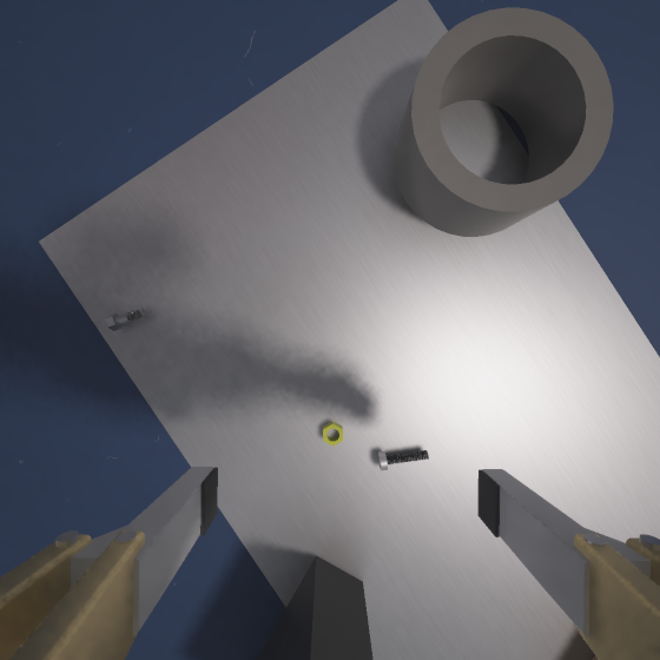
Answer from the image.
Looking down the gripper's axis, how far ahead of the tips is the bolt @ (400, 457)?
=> 7.6 centimetres.
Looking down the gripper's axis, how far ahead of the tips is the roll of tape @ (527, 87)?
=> 5.6 centimetres.
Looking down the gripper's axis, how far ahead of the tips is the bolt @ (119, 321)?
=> 7.6 centimetres.
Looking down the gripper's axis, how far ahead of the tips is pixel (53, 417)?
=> 8.8 centimetres.
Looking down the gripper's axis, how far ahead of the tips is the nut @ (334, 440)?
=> 7.9 centimetres.
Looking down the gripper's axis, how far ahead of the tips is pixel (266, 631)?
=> 8.9 centimetres.
